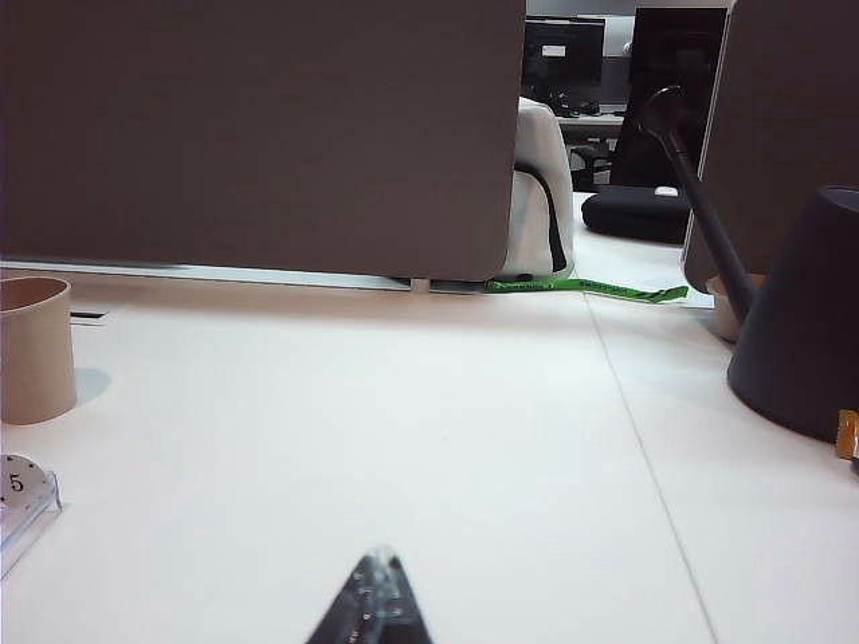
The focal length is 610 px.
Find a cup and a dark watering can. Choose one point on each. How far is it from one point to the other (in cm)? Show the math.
Cup: at (36, 365), depth ≈ 43.6 cm
Dark watering can: at (795, 362), depth ≈ 45.8 cm
Gap in the image plane ≈ 55.2 cm
Depth gap = 45.8 − 43.6 = 2.2 cm
Straight-line distance = √(gap in the image plane² + depth gap²) = √(55.2² + 2.2²) = 55.2 cm
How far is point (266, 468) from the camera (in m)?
0.41
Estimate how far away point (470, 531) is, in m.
0.35
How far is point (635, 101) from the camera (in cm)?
290.3
